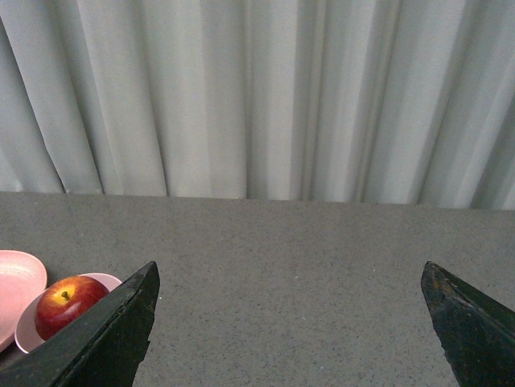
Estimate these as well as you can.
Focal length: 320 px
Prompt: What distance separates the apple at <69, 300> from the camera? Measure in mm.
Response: 344 mm.

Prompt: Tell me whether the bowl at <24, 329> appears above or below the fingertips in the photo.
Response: Below.

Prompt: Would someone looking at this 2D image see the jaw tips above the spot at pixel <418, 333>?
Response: Yes.

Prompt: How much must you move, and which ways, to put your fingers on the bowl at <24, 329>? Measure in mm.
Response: Left 281 mm, down 248 mm and forward 167 mm.

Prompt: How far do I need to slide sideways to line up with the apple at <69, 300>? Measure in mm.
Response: Left 213 mm.

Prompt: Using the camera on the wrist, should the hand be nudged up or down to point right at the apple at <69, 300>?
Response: Down.

